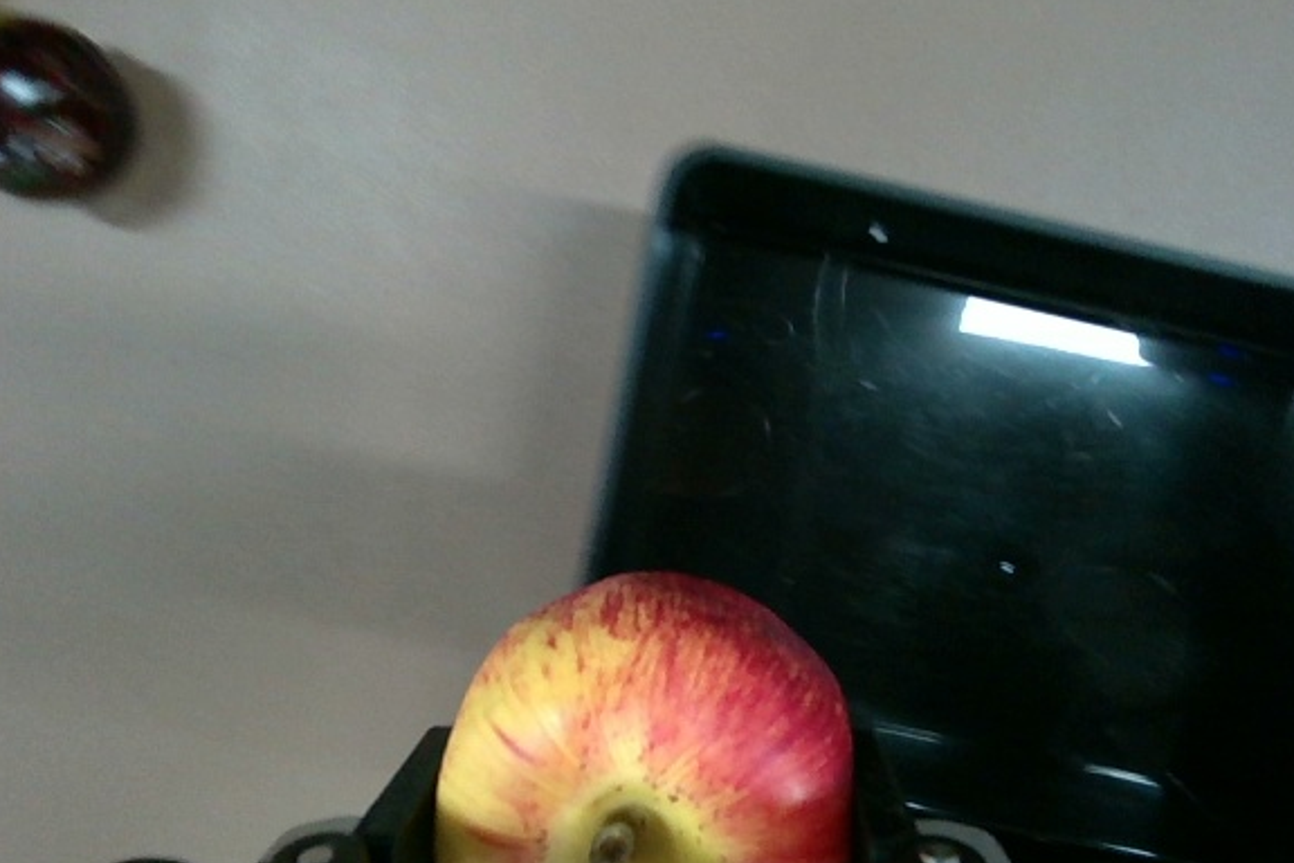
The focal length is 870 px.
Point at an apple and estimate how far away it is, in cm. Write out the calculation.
Location: (645, 778)
Edges: (439, 785), (850, 785)
Apparent span = 850 - 439 = 411 px
Real span ≈ 6.4 cm
Distance from the camera = focal length * real span / apparent span = 870 * 6.4 / 411 = 13.5 cm
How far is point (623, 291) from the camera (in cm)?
34.0
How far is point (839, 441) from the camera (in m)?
0.345
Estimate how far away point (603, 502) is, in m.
0.253
